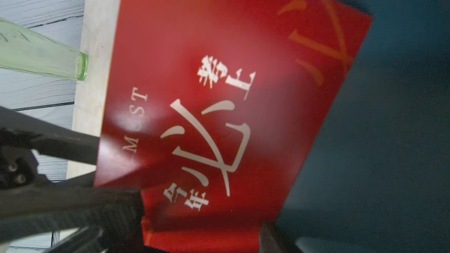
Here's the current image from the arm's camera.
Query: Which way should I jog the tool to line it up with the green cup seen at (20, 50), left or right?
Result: Left, that's it.
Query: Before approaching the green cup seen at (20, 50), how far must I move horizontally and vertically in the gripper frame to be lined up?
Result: Go 322 mm left and 65 mm up.
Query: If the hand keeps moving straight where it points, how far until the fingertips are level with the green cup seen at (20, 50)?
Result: 257 mm or so.
